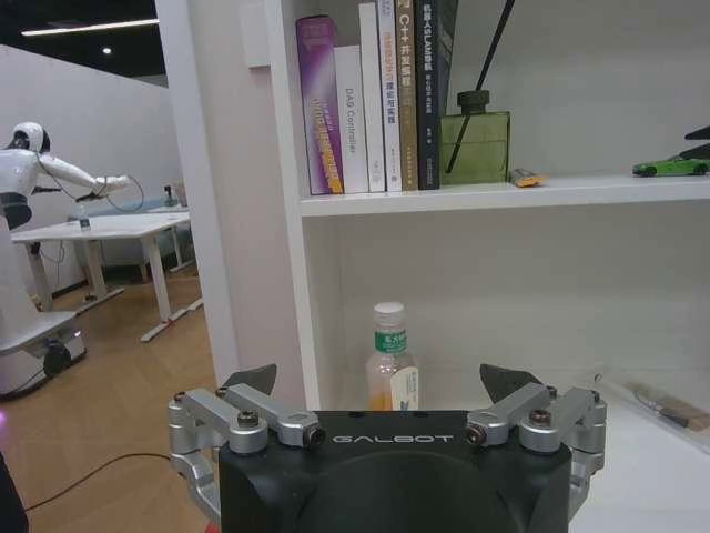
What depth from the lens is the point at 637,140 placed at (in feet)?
2.162

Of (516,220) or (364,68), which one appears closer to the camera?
(364,68)

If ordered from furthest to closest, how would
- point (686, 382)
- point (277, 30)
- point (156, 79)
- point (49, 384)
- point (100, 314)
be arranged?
1. point (156, 79)
2. point (100, 314)
3. point (49, 384)
4. point (686, 382)
5. point (277, 30)

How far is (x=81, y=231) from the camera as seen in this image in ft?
9.706

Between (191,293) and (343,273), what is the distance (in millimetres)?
3278

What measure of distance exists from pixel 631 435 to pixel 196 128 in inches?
31.61

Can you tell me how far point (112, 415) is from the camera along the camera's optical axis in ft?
6.786

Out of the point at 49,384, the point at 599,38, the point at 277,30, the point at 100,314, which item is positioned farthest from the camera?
the point at 100,314

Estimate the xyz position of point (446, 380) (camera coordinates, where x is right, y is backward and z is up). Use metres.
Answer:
(0.156, -0.764, -0.188)

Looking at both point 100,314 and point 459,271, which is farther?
point 100,314

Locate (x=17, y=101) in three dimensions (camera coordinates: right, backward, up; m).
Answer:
(-2.660, -3.396, 1.339)

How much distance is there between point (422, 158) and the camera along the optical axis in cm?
52.0

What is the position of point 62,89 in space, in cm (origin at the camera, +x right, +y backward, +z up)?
(-257.3, -378.9, 160.3)

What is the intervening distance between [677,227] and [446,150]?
0.414 m

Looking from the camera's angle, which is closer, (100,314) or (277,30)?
(277,30)

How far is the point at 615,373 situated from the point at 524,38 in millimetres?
562

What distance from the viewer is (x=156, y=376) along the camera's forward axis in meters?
2.410

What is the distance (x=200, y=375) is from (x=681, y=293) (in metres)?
2.247

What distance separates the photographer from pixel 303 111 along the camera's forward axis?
1.730 feet

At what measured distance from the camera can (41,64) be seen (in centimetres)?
360.9

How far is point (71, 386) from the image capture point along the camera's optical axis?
2362mm

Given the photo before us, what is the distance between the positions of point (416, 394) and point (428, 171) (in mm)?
287

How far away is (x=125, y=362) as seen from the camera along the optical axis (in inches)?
102.24
